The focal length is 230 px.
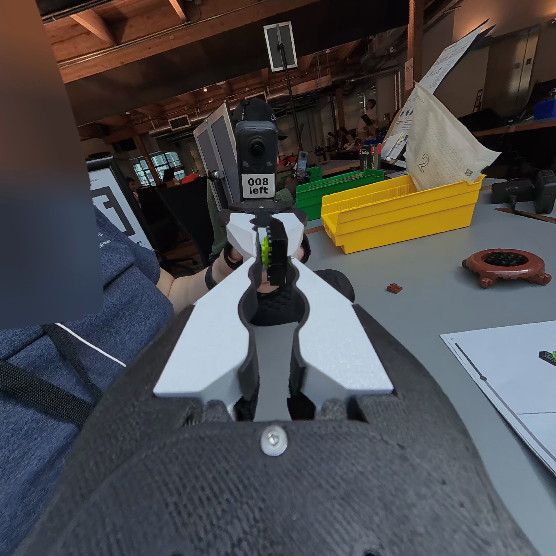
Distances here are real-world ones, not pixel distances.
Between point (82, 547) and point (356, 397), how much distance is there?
0.059m

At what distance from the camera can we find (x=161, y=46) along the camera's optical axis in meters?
3.879

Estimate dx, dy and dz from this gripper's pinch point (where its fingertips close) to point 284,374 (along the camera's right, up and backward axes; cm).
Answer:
(0.9, -13.0, -12.8)

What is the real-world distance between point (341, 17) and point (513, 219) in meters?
5.354

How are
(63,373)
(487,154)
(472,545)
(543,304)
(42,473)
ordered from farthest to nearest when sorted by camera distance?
1. (487,154)
2. (543,304)
3. (63,373)
4. (42,473)
5. (472,545)

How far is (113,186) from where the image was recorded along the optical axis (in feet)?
2.267

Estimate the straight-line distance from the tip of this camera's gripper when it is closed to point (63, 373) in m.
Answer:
0.192

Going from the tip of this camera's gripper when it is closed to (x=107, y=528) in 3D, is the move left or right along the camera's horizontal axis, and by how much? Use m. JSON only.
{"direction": "left", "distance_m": 0.027}

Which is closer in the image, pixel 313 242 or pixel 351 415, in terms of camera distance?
pixel 351 415

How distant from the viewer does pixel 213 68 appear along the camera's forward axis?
160.22 inches

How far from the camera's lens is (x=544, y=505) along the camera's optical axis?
14.4 centimetres

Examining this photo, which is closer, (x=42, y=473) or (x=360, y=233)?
(x=42, y=473)

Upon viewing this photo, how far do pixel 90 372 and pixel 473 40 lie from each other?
4.294 ft

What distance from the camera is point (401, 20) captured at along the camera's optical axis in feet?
12.695

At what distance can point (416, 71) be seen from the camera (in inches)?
162.20

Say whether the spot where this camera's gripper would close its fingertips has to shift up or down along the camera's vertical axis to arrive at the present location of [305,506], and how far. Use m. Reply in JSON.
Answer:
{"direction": "down", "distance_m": 0.054}

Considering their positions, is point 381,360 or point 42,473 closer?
point 381,360

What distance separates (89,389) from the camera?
190mm

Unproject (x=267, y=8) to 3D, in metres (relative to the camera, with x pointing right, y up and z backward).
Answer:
(-0.168, 4.282, -3.707)

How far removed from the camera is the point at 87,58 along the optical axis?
3890 millimetres

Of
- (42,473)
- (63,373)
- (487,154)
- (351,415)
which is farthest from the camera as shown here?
(487,154)

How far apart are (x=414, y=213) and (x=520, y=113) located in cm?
253.5

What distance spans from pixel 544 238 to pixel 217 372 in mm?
571

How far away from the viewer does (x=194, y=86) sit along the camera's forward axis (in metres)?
4.192

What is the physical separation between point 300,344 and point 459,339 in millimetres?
274

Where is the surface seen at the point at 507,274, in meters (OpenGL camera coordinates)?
(0.297, 0.004, -0.301)

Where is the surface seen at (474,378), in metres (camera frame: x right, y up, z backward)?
(0.186, -0.095, -0.220)
